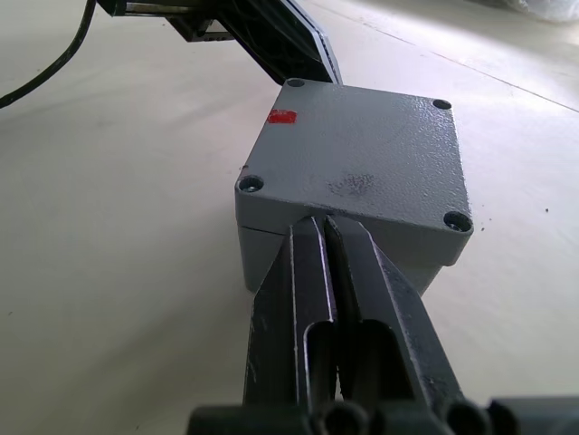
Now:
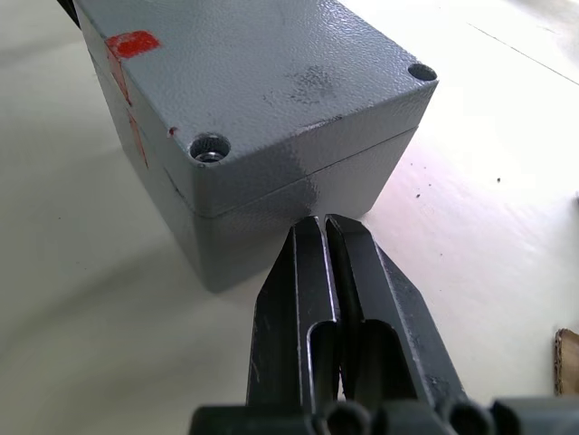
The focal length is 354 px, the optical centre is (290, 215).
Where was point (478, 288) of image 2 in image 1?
[543, 298]
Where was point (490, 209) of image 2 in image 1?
[540, 233]
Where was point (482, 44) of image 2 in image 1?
[503, 91]
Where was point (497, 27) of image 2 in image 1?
[512, 74]
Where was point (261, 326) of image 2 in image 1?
on the gripper
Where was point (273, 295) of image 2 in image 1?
on the gripper
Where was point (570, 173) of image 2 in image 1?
out of view
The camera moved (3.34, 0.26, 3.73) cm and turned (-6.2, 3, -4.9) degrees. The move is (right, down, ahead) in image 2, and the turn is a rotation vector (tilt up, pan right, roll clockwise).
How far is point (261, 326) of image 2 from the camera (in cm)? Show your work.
Same point in image 1: it moves with the camera, so can't triangulate
Depth by eye ~ 6.5 cm
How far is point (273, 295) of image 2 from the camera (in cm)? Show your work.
Same point in image 1: it moves with the camera, so can't triangulate
Depth by eye ~ 7.2 cm
